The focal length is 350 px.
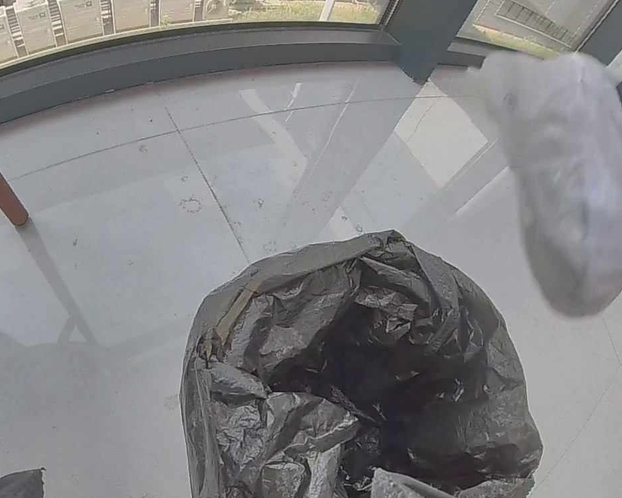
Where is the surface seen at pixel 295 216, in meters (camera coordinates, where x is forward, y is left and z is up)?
(0.546, 0.023, 0.050)

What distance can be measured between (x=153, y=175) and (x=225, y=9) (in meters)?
0.436

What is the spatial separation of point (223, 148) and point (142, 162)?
0.135 metres

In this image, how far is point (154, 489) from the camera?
29.1 centimetres

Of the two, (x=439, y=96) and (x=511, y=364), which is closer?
(x=511, y=364)

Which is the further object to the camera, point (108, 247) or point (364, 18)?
point (364, 18)

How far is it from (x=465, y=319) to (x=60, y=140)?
60.2 centimetres

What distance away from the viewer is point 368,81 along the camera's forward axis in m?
0.837

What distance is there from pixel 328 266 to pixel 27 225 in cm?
43.4

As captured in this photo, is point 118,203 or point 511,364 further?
point 118,203

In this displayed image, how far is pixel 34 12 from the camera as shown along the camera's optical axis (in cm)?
42.3

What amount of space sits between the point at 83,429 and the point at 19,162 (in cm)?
43.3

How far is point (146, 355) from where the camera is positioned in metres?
0.363

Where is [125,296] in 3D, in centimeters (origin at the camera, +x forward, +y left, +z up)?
(38.8, 22.8, -5.6)

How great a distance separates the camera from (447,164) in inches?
30.34

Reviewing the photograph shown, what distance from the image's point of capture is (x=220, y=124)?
0.593m

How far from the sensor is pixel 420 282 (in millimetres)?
247

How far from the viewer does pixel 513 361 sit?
0.234m

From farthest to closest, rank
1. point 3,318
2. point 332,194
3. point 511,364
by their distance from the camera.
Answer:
point 332,194 > point 3,318 > point 511,364

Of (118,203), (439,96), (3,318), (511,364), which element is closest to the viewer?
(511,364)

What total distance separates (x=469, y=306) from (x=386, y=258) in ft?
0.233

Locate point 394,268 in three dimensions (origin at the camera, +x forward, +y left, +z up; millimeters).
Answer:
(243, -56, -12)

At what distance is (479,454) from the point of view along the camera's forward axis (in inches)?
8.58
